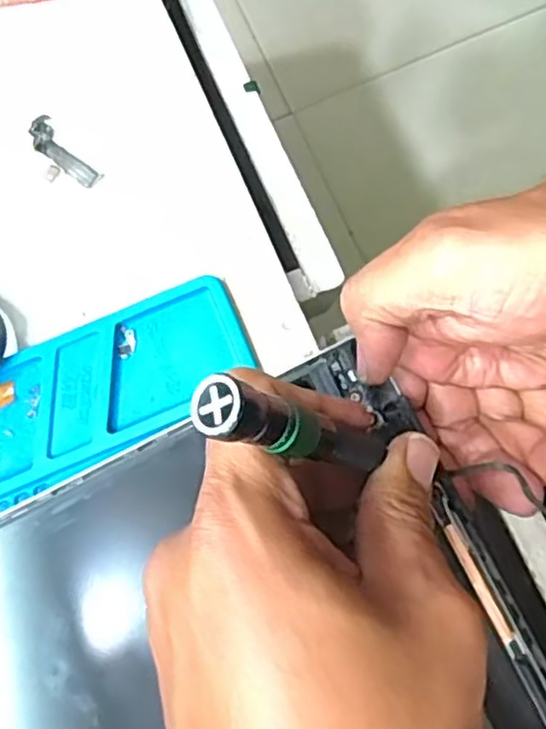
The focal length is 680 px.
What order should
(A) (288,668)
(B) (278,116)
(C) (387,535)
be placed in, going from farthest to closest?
(B) (278,116), (C) (387,535), (A) (288,668)

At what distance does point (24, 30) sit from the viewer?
29.0 cm

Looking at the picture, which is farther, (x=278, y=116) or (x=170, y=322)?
(x=278, y=116)

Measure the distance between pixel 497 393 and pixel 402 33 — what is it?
0.954 metres

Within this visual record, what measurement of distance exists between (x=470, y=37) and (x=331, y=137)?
285 mm

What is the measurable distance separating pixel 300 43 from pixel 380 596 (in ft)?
3.370

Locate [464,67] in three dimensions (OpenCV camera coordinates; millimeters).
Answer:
(306, -475, 1040)

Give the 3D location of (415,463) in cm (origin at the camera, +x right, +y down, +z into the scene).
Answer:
(4.5, 3.1, 22.7)

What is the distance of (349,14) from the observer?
3.438ft

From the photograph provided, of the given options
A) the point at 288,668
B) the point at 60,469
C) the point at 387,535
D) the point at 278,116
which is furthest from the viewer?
the point at 278,116

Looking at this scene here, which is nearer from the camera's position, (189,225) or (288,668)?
(288,668)

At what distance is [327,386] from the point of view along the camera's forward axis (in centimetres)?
27.0

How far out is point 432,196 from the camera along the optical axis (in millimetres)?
1018

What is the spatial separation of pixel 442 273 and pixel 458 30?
100.5 centimetres

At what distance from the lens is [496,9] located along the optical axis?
3.447 ft

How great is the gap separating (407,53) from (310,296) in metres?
0.898

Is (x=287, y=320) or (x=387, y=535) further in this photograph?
(x=287, y=320)

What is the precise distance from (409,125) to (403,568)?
0.962 metres

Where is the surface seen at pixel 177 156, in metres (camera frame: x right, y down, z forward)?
(-0.042, -0.091, 0.287)

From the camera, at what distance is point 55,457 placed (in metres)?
0.271

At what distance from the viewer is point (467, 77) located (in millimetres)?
1038

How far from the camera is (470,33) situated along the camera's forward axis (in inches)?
41.19

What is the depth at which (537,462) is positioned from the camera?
258mm
